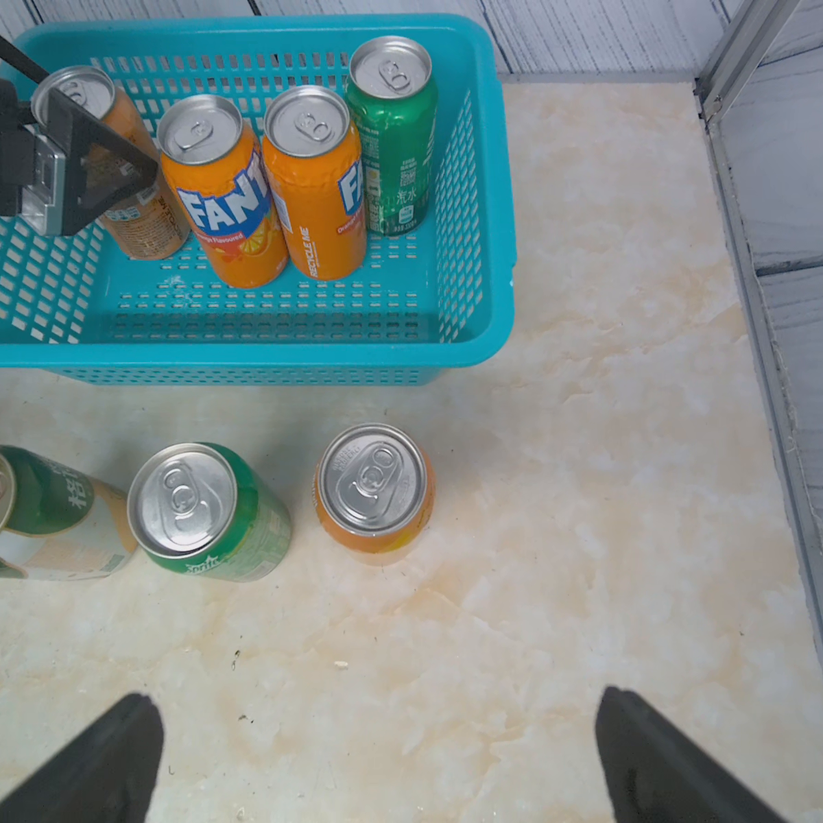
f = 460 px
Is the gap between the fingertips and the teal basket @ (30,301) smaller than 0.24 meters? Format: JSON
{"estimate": false}

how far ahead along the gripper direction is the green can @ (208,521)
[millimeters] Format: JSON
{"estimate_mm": 119}

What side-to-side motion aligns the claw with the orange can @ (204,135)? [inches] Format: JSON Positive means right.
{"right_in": -4.3}

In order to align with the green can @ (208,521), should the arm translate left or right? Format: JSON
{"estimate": "left"}

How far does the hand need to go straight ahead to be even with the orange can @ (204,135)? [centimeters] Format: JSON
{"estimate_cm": 26.5}

